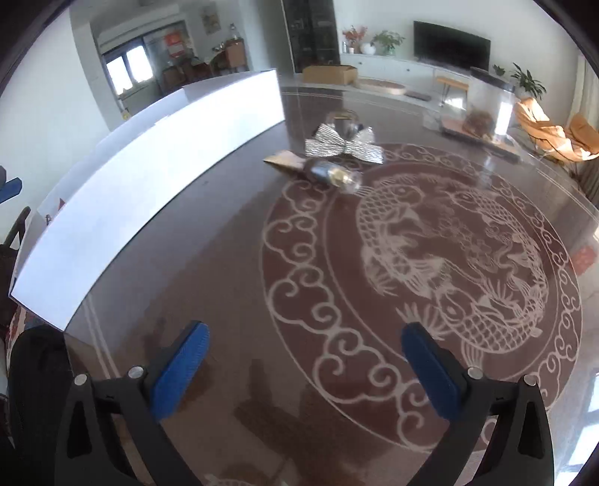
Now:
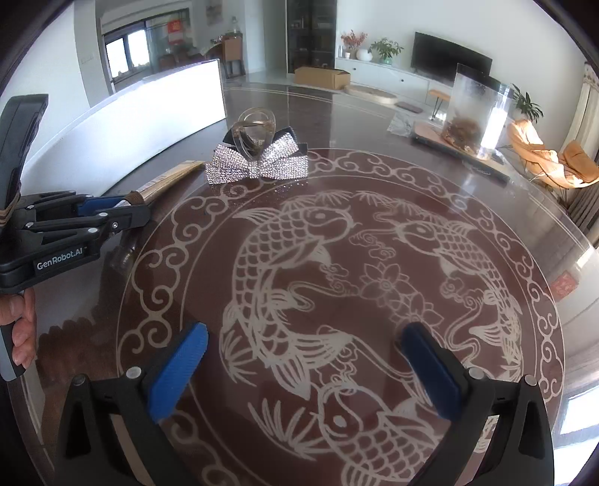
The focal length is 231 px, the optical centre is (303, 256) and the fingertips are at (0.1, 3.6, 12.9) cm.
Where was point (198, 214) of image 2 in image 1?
[310, 192]
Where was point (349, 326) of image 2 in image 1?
[440, 252]
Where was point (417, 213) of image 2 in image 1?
[460, 186]
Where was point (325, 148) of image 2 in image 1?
[383, 143]
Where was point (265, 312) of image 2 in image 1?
[390, 250]
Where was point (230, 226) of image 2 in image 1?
[342, 199]
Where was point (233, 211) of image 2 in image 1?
[339, 189]
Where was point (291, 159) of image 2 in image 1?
[370, 151]
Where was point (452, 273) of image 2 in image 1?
[490, 222]
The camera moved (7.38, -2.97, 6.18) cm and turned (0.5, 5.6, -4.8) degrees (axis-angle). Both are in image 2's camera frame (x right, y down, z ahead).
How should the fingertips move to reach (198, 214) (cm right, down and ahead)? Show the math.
Same point in image 1: (310, 192)
Lens distortion: too large to triangulate
Depth by eye ~ 17.1 cm
Right of the camera ~ -8.5 cm
Down from the camera ~ -3.5 cm
From the fingertips = (right, down, depth) - fingertips = (-8.5, -3.5, 17.1) - (0.1, 3.6, 12.9) = (-8.6, -7.1, 4.2) cm
Is that point where the fingertips would close? no
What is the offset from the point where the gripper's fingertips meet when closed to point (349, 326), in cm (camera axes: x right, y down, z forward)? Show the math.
Same point in image 1: (440, 252)
Lens distortion: too large to triangulate
Depth by eye ~ 11.9 cm
Right of the camera ~ 2.5 cm
Down from the camera ~ 3.8 cm
From the fingertips = (right, down, depth) - fingertips = (2.5, 3.8, 11.9) - (0.1, 3.6, 12.9) = (2.4, 0.2, -1.0) cm
Is that point where the fingertips would close? maybe
